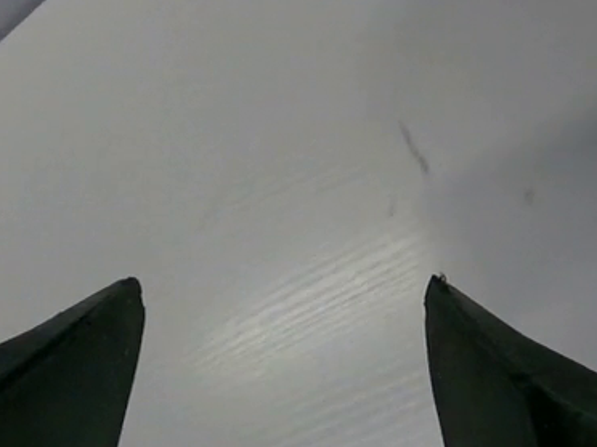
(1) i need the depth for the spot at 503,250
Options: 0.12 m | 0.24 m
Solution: 0.24 m
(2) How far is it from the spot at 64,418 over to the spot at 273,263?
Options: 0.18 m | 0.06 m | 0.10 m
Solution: 0.18 m
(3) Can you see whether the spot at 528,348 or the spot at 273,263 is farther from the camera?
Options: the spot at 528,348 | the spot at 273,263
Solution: the spot at 273,263
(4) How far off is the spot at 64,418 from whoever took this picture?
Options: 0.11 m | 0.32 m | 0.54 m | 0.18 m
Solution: 0.11 m
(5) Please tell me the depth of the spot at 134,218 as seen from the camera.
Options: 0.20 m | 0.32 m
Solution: 0.32 m
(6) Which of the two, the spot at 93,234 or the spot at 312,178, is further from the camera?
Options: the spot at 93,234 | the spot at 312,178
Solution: the spot at 93,234
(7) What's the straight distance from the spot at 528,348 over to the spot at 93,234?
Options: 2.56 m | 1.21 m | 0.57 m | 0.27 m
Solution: 0.27 m
